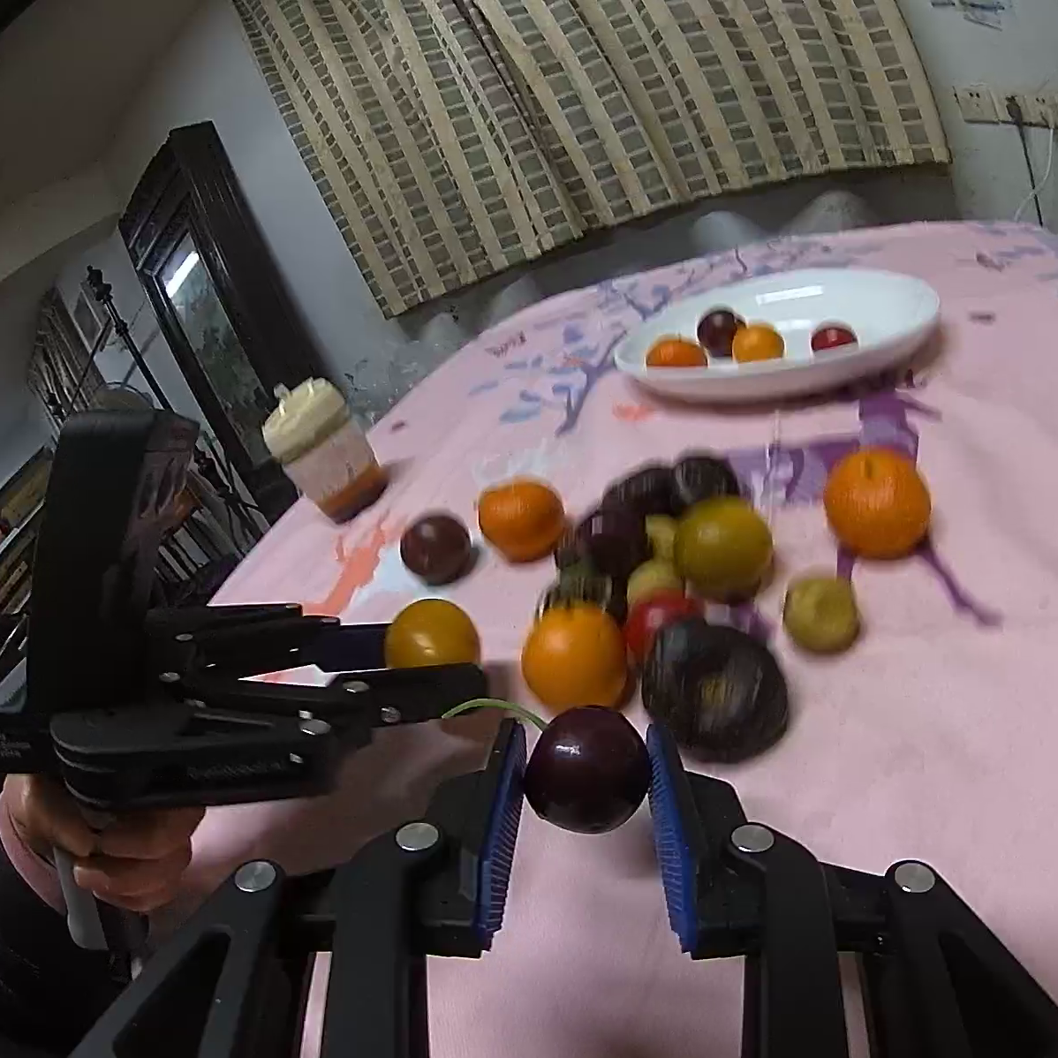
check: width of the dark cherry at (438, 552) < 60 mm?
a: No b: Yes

b

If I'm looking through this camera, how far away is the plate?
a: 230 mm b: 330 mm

b

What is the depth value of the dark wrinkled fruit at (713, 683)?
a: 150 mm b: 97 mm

a

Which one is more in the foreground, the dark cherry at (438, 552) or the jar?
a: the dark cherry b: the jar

a

